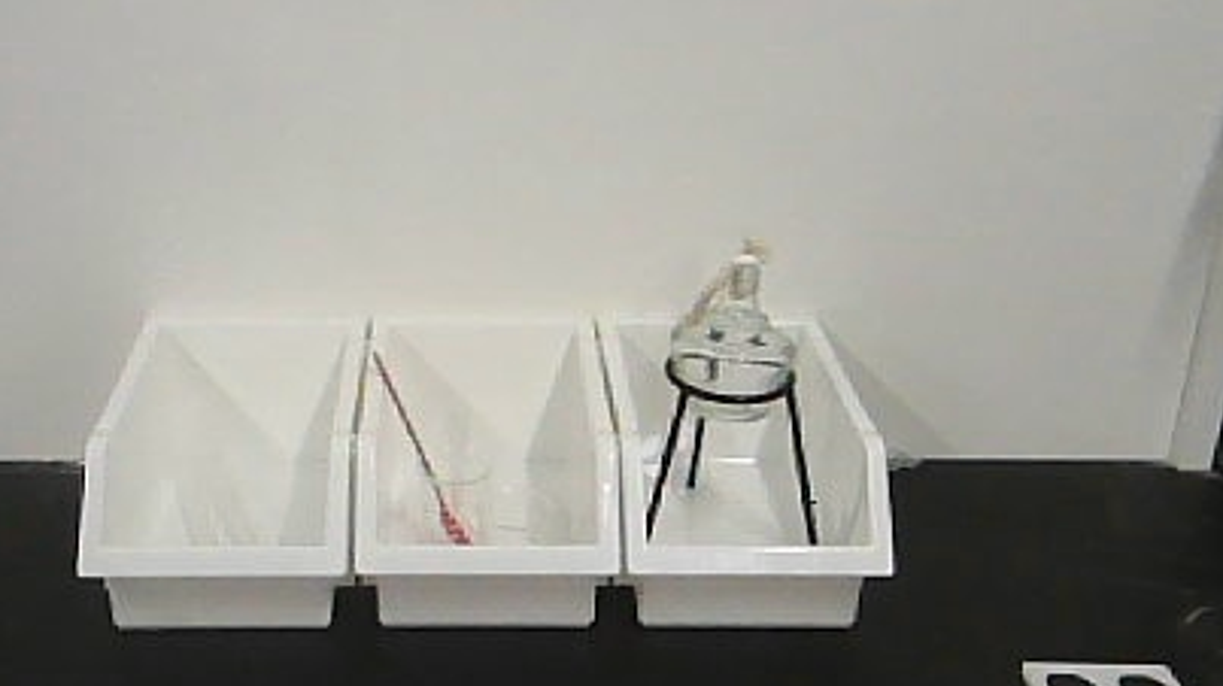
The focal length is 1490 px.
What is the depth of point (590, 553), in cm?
85.8
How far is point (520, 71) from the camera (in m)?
0.977
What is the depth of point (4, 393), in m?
1.068
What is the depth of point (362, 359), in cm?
100.3
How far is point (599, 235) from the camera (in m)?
1.020
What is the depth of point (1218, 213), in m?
1.011
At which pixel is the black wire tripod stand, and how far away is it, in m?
(684, 396), 1.041 m
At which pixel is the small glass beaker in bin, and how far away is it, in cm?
(456, 508), 99.2 cm
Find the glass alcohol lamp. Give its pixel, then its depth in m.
(732, 380), 0.948 m
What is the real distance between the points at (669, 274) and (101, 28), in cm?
41.1
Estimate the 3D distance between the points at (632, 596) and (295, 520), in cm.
24.9
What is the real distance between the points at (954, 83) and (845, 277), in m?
0.146
